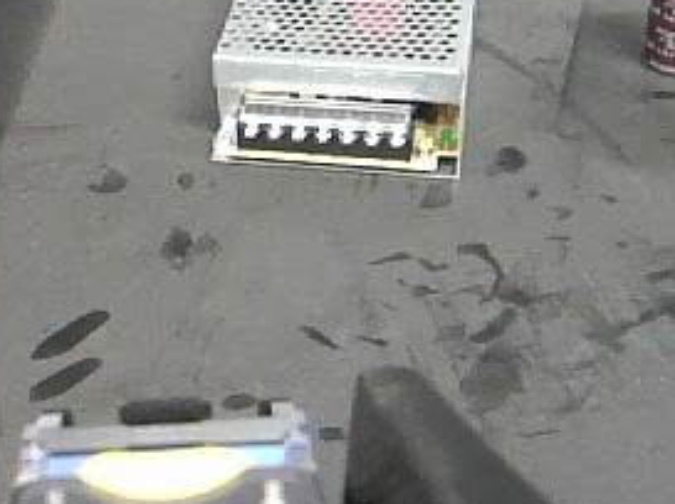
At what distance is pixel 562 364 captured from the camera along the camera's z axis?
1.331ft

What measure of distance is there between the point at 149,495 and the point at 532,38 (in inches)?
18.38

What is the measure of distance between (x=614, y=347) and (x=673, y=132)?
0.395 ft

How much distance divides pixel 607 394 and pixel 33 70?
29.0 cm

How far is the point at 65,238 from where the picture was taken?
0.453 meters

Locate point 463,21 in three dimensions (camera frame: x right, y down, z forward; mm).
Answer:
(49, -91, 486)

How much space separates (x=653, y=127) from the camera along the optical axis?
496mm

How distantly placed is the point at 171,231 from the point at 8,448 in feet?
0.357

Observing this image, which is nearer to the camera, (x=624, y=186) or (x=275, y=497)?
(x=275, y=497)

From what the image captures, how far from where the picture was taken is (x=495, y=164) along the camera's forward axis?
0.482m

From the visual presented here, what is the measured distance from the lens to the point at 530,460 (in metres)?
0.378

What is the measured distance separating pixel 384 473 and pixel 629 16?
0.483 metres

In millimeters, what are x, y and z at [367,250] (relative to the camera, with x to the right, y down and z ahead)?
(10, 0, 446)

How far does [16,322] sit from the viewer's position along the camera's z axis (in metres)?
0.421

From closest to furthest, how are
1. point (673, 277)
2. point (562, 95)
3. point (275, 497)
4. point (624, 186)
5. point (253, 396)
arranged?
point (275, 497), point (253, 396), point (673, 277), point (624, 186), point (562, 95)

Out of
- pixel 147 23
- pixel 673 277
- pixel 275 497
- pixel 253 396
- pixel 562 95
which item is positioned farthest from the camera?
pixel 147 23

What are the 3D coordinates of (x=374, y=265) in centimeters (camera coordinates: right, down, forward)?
(1.3, 0.5, 44.0)

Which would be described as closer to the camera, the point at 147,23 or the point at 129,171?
the point at 129,171

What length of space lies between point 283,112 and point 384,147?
1.62 inches

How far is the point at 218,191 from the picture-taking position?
1.547 ft

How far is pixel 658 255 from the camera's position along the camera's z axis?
44.2 centimetres

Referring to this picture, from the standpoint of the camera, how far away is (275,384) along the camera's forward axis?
400mm

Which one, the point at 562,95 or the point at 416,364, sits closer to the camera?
the point at 416,364
